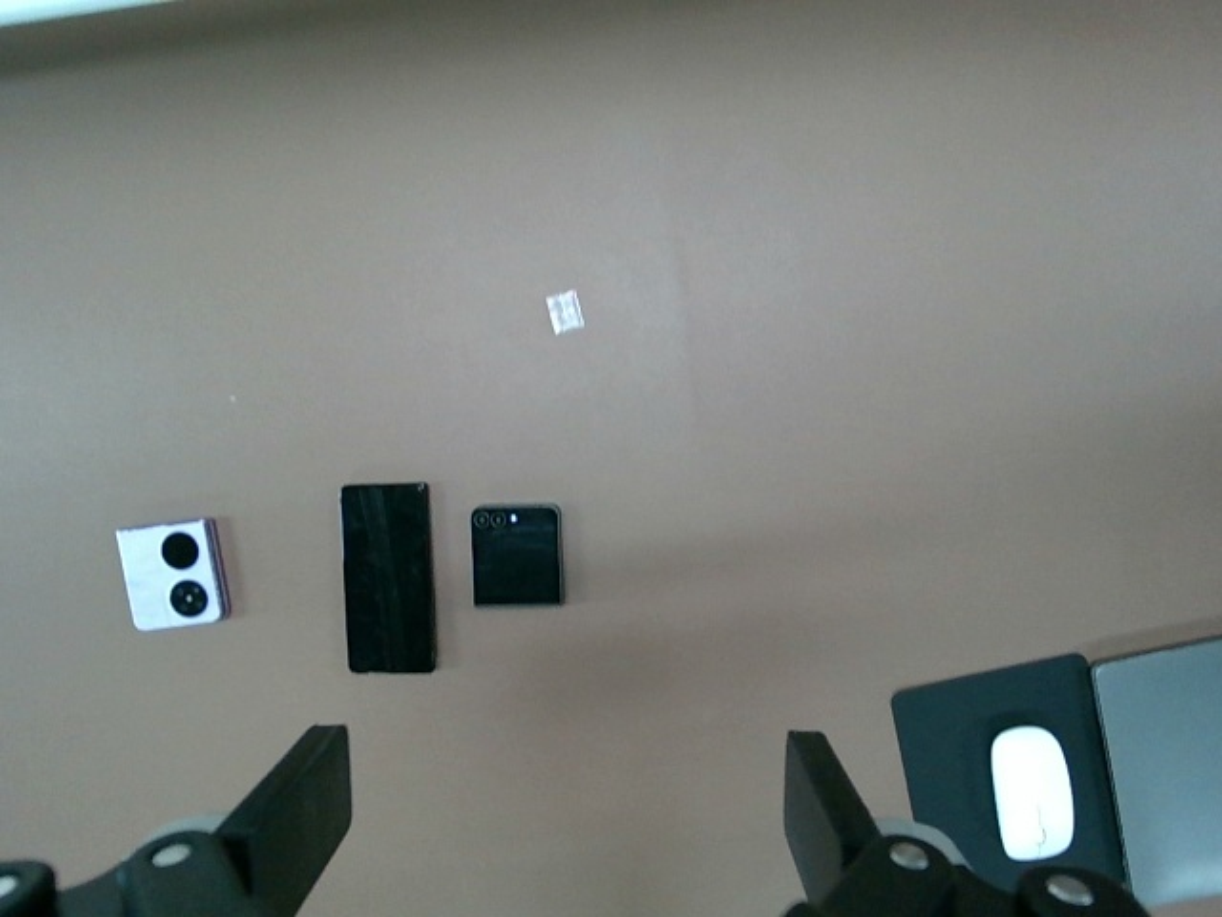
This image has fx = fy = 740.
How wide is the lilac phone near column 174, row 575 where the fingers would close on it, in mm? It's about 81 millimetres across.
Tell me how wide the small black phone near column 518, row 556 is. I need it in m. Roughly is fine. 0.07 metres
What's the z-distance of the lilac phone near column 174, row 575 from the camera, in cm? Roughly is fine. 60 centimetres, roughly.
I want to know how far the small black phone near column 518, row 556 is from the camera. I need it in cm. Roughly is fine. Around 60 centimetres.
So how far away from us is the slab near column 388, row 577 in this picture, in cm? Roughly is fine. 60 centimetres or so.
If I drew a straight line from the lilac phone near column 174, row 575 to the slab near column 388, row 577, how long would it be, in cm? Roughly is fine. Estimated: 18 centimetres.
